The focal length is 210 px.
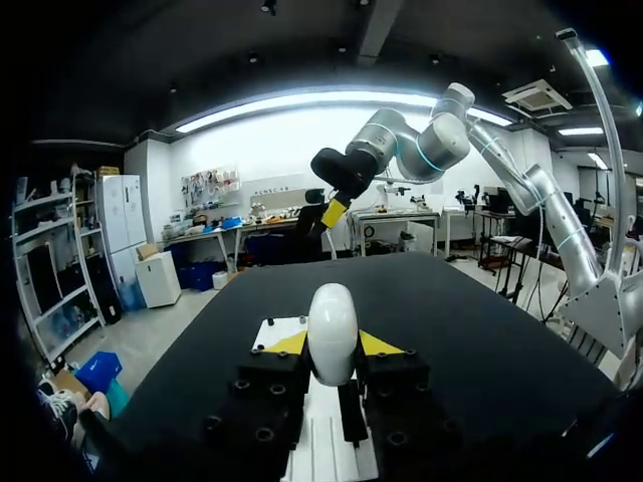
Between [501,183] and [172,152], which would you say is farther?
[501,183]

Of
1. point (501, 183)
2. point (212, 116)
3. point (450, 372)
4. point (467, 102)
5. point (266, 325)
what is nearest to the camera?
point (450, 372)

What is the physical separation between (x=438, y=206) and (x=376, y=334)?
9.186ft

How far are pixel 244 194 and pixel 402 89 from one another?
2.883 metres

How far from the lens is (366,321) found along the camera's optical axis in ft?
1.206

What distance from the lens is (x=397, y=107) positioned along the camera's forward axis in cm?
274.9

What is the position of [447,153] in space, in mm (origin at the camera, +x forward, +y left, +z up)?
(334, -214, 192)

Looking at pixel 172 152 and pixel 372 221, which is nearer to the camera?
pixel 372 221

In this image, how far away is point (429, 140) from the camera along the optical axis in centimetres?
34.9

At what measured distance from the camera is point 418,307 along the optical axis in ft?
1.294

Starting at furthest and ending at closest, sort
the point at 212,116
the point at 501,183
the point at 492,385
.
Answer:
1. the point at 501,183
2. the point at 212,116
3. the point at 492,385

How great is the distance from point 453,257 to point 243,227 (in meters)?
3.013

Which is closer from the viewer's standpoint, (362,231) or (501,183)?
(362,231)

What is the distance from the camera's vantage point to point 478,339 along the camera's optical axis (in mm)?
265

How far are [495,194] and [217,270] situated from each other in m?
4.735

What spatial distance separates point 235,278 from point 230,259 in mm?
2313

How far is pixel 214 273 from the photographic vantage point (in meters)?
2.529

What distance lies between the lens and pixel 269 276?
636 millimetres

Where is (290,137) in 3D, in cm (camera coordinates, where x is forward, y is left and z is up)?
(280.8, 68.4, 174.8)

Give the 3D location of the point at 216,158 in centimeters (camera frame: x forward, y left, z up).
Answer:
(279.4, 194.0, 153.7)

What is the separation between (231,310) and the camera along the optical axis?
43.1 centimetres

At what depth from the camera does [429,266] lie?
60.5 centimetres

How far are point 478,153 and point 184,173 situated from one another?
5.222 m
